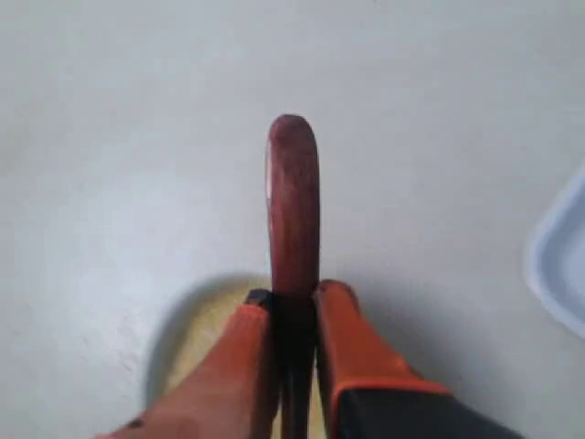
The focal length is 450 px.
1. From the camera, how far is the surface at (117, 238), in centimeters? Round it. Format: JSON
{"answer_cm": 34}
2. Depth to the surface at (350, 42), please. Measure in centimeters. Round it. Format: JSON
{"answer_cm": 31}
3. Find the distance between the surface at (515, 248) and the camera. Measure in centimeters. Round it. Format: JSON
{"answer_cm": 24}
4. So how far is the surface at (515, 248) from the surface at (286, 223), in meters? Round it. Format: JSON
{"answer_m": 0.19}
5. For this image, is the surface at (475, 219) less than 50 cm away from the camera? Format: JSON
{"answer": true}
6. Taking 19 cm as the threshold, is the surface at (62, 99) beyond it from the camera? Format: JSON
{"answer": true}
